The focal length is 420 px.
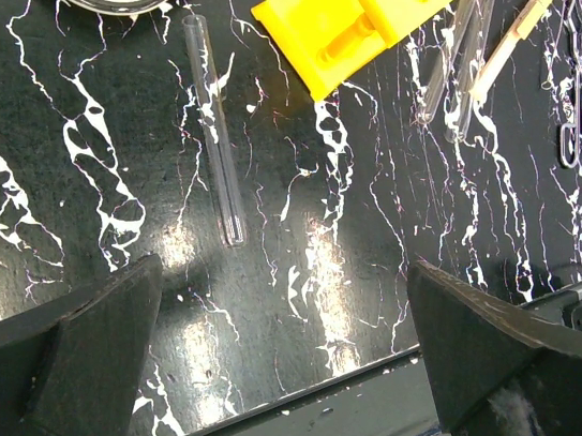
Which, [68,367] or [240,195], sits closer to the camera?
[68,367]

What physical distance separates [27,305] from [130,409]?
137mm

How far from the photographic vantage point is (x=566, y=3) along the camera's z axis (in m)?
0.458

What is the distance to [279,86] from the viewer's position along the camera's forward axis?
29.5 centimetres

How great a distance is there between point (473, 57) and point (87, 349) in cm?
40.4

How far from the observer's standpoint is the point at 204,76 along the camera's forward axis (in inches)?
10.67

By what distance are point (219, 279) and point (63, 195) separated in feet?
0.334

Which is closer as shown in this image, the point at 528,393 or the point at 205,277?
the point at 528,393

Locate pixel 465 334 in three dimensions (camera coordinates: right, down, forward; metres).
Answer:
(0.043, 0.029, 0.103)

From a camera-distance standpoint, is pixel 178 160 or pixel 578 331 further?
pixel 178 160

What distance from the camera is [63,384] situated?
0.083 m

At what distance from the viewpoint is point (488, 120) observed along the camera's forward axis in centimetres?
38.7

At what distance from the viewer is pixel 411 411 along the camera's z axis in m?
0.321

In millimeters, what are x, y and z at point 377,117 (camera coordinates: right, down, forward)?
(69, -80, 331)

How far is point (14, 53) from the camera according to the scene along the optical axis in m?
0.226

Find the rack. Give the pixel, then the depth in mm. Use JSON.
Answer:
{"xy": [376, 9], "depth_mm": 222}

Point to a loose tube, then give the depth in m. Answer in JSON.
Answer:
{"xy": [215, 126], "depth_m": 0.272}

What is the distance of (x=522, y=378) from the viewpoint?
79 millimetres

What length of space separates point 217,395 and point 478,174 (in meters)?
0.288
